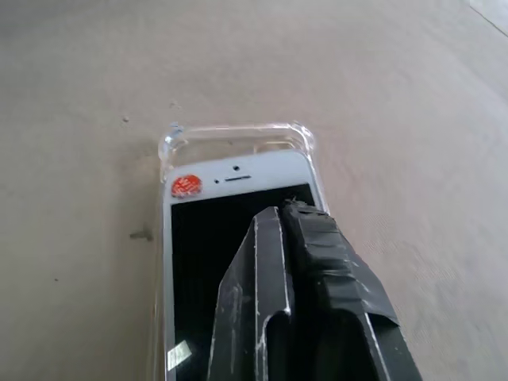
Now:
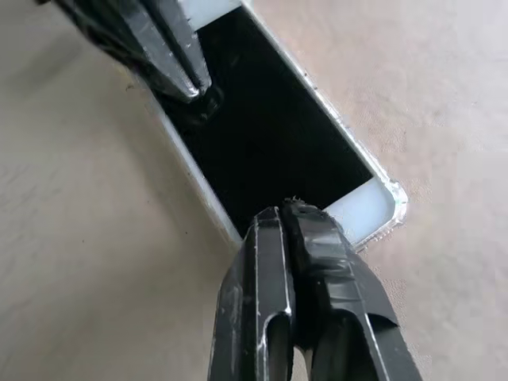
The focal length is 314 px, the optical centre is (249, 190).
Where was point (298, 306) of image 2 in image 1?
on the gripper
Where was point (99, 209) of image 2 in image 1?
out of view
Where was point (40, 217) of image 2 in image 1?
out of view
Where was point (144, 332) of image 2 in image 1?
out of view
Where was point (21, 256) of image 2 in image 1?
out of view
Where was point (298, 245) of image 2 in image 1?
on the gripper
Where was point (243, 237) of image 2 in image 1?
on the gripper
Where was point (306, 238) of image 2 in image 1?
on the gripper
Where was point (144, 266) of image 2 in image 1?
out of view
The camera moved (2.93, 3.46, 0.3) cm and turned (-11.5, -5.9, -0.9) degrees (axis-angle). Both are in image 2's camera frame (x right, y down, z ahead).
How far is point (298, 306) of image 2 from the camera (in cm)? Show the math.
Match in image 1: it moves with the camera, so can't triangulate
Estimated depth ≈ 6.4 cm
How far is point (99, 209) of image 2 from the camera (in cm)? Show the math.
Match in image 1: out of view, so can't triangulate
Estimated depth ≈ 10.6 cm
